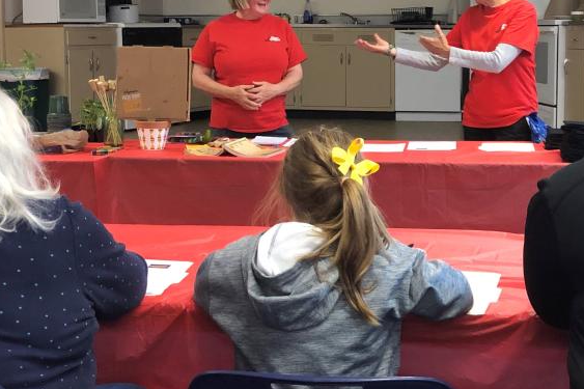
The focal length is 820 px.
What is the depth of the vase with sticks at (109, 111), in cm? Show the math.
Edge pixels: (101, 76), (118, 147)
Real size: about 28.6 cm
Apparent size = sqrt((118 - 101)^2 + (147 - 76)^2) = 73 px
Depth = focal length * real size / apparent size = 820 * 28.6 / 73 = 321.3 cm
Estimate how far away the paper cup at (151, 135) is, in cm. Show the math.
Edge pixels: (136, 128), (170, 128)
Real size: about 13.2 cm
Apparent size = 170 - 136 = 34 px
Depth = focal length * real size / apparent size = 820 * 13.2 / 34 = 318.4 cm
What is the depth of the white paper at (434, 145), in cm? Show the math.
Edge pixels: (407, 146), (456, 146)
Real size: about 19.4 cm
Apparent size = 456 - 407 = 49 px
Depth = focal length * real size / apparent size = 820 * 19.4 / 49 = 324.7 cm
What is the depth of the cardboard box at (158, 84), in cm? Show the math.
Edge pixels: (153, 46), (153, 120)
Real size: about 29.3 cm
Apparent size = 120 - 46 = 74 px
Depth = focal length * real size / apparent size = 820 * 29.3 / 74 = 324.7 cm
